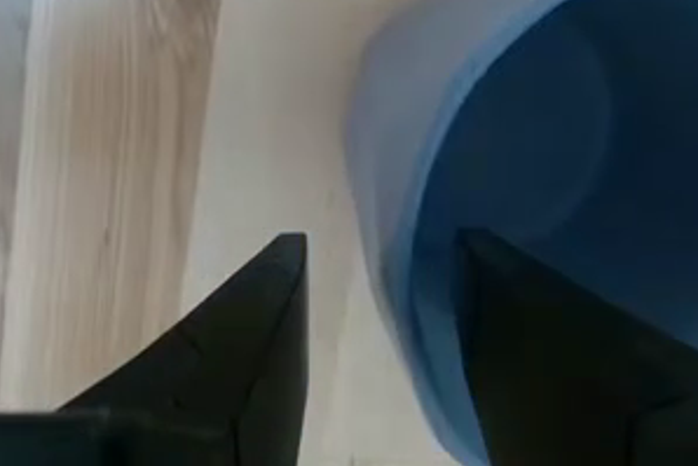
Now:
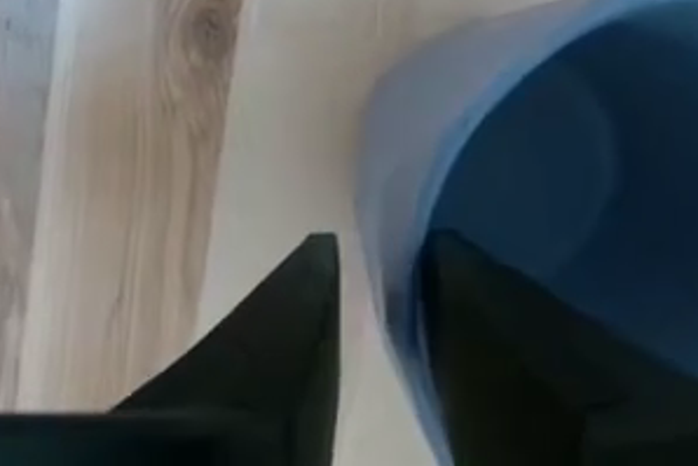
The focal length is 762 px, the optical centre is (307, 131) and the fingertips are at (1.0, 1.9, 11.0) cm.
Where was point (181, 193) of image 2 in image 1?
[169, 128]
